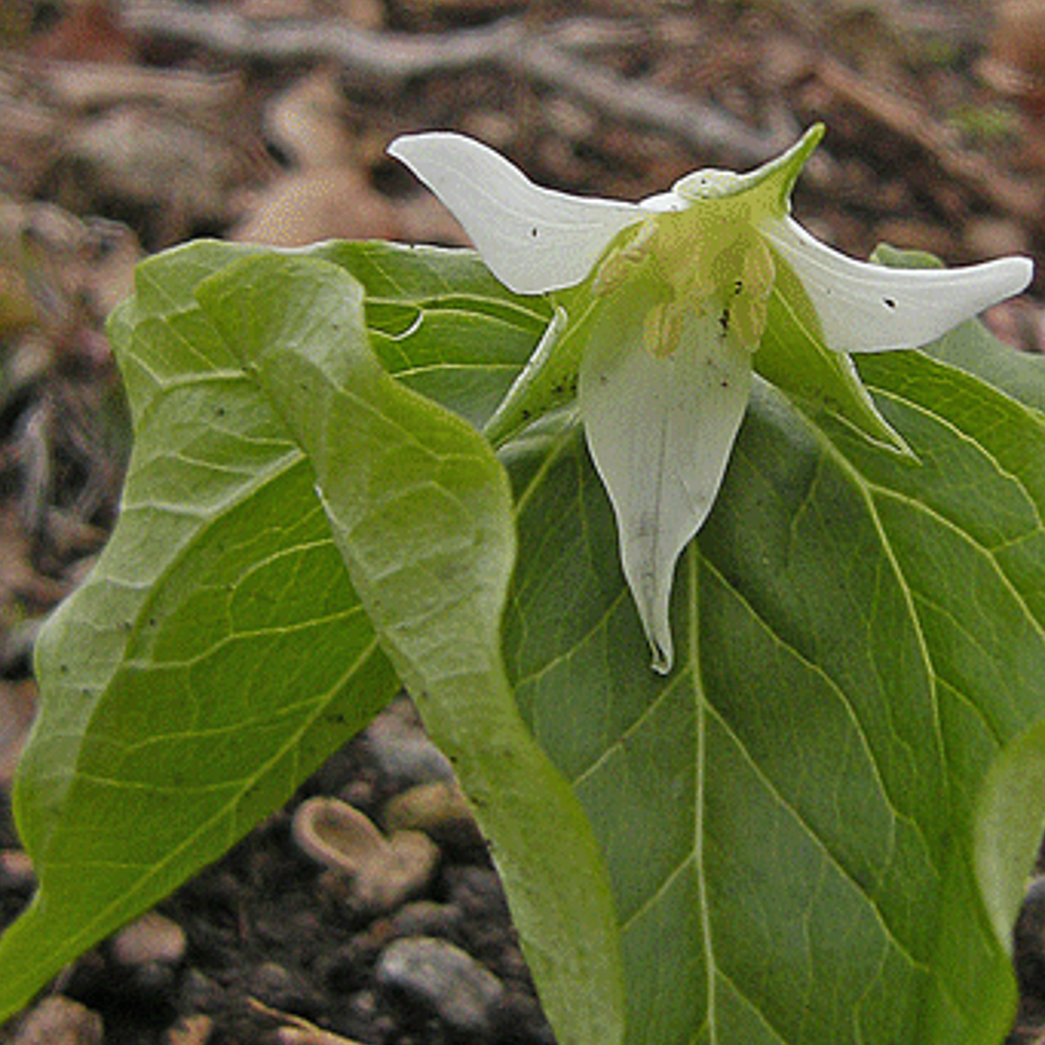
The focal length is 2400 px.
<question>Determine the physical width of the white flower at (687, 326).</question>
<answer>58 mm</answer>
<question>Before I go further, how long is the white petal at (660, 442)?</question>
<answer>36 mm</answer>
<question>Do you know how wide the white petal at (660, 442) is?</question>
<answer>14 mm</answer>
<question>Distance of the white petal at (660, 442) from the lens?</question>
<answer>228 mm</answer>
